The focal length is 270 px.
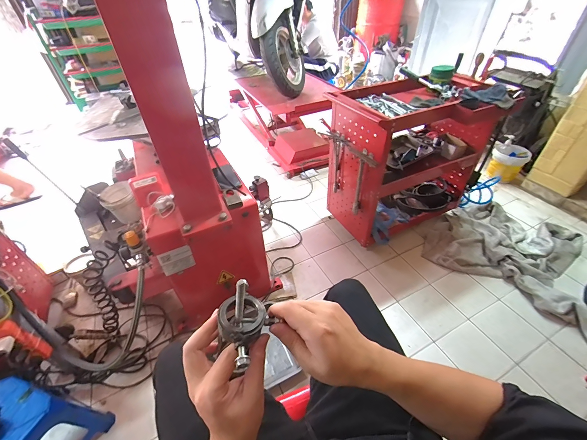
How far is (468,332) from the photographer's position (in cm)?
113.9

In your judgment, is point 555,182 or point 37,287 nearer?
point 37,287

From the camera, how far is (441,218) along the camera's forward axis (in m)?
1.632

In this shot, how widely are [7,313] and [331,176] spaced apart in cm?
132.7

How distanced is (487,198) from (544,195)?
1.604 feet

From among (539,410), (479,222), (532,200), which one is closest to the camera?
(539,410)

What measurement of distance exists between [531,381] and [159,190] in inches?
59.23

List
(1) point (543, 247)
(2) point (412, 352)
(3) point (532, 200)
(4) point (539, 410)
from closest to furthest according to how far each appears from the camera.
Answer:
(4) point (539, 410) < (2) point (412, 352) < (1) point (543, 247) < (3) point (532, 200)

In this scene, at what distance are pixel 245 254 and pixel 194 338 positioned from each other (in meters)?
0.965

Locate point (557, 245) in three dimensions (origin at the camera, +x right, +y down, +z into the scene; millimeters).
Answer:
(1388, 135, 1430)

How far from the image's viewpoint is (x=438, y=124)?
1572 mm

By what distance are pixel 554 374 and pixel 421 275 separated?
56.4cm

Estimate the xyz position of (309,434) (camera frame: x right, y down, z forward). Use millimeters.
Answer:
(26, 344, 435)

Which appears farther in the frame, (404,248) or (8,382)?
(404,248)

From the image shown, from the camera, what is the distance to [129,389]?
989 millimetres

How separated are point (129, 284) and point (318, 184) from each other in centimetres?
135.0

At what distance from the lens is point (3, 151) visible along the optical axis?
6.094ft

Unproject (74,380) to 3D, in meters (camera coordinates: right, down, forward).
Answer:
(-0.811, 0.594, 1.006)

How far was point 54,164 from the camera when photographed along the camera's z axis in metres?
2.182

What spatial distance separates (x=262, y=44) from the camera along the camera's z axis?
162.8 cm

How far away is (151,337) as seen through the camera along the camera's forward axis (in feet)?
3.707

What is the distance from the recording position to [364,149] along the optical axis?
3.706 ft

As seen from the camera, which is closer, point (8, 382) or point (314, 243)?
point (8, 382)
